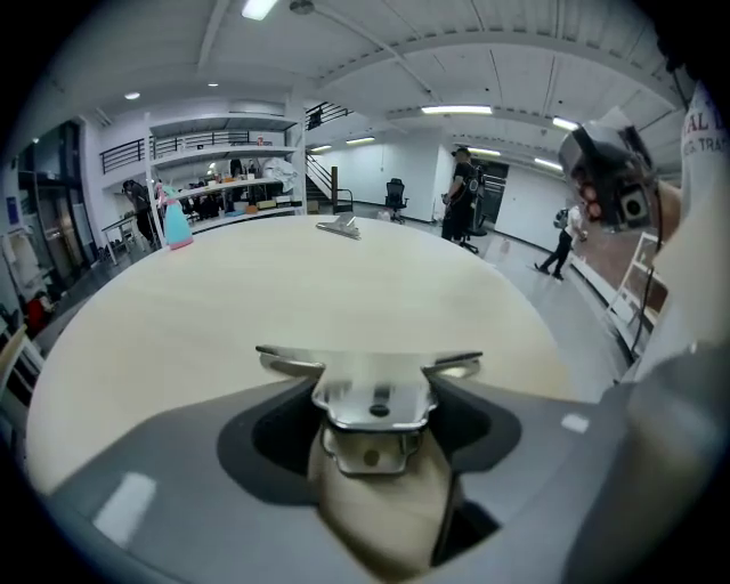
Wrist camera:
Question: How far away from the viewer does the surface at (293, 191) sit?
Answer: 209.8 centimetres

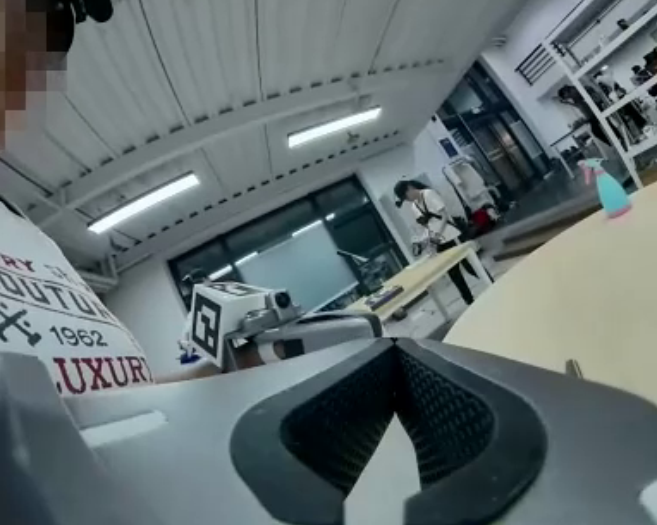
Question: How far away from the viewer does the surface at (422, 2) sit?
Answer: 141.5 centimetres

